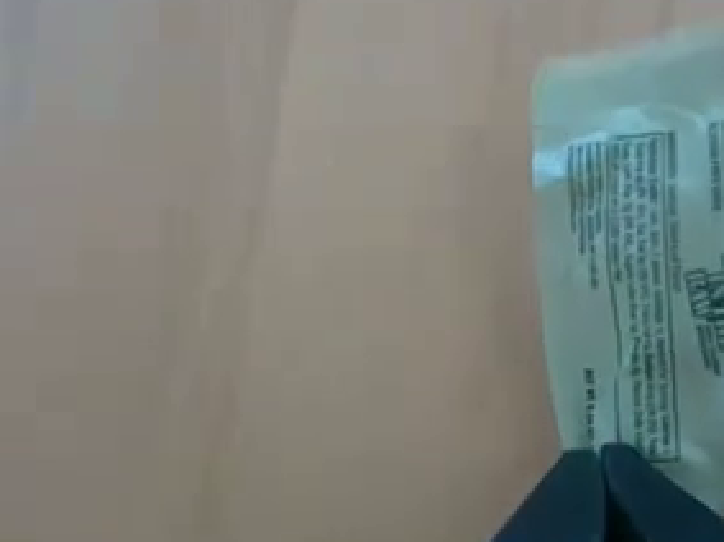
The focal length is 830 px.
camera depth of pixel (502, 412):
9.2 cm
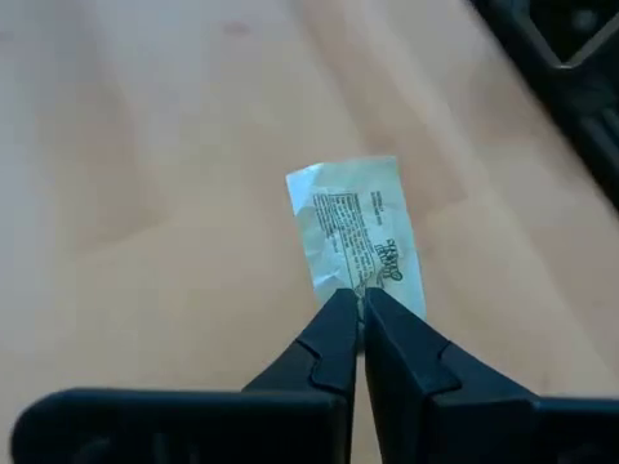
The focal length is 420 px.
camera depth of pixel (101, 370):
15.9 cm
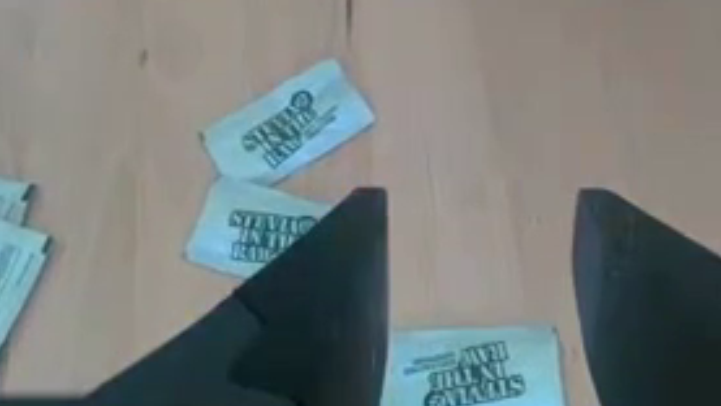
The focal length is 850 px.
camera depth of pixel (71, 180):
34.0 cm
